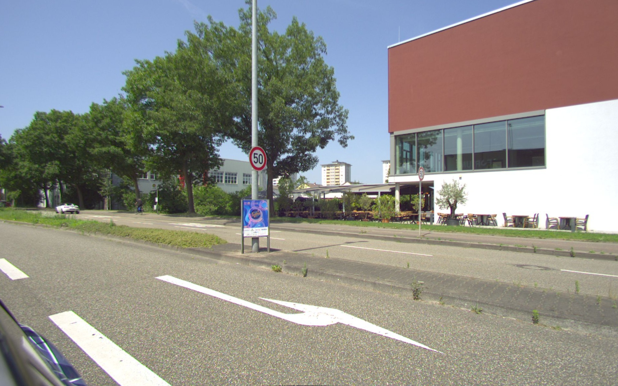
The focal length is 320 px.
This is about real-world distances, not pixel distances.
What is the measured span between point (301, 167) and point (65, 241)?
15.8 meters

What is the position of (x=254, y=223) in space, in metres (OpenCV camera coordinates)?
(-3.52, 2.16, 22.55)

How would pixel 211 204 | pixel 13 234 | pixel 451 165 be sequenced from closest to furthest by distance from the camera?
pixel 13 234 → pixel 451 165 → pixel 211 204

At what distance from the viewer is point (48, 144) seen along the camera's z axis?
49156 millimetres

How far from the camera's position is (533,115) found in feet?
66.5

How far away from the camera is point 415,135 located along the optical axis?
82.5 feet

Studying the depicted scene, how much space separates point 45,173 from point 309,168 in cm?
5344

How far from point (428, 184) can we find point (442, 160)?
5.85 m

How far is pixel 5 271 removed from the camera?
264 inches

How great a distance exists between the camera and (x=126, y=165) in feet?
122

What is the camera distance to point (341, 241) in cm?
1338

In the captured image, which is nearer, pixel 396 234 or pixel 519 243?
pixel 519 243

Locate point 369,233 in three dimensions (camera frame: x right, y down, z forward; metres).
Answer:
(3.19, 1.96, 15.71)

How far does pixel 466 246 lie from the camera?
39.6 ft

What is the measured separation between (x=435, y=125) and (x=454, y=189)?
6640mm

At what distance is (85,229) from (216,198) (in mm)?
37625

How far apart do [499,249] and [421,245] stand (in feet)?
8.64

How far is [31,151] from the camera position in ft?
159

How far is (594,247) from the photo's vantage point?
10.4 metres

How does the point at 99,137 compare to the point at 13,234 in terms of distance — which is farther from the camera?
the point at 99,137

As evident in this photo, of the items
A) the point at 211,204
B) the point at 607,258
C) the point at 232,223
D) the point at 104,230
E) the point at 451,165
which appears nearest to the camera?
the point at 607,258

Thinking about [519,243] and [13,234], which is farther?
[13,234]

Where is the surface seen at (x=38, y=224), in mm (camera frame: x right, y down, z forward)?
(-14958, 1775, 18081)
